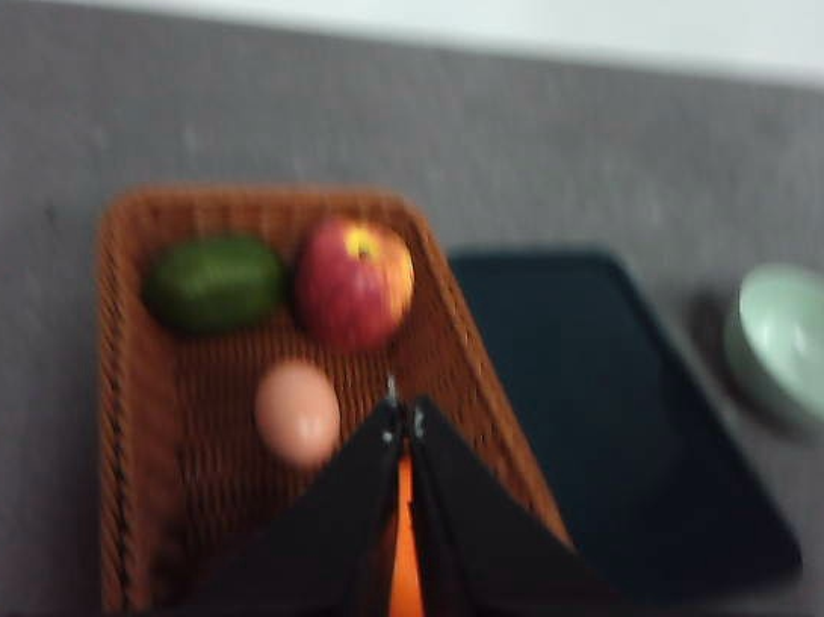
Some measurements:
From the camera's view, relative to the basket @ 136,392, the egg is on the right.
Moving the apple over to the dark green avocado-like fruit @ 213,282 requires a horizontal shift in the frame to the left.
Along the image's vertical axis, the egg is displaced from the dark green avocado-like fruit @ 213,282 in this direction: down.
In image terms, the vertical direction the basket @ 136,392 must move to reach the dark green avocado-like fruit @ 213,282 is up.
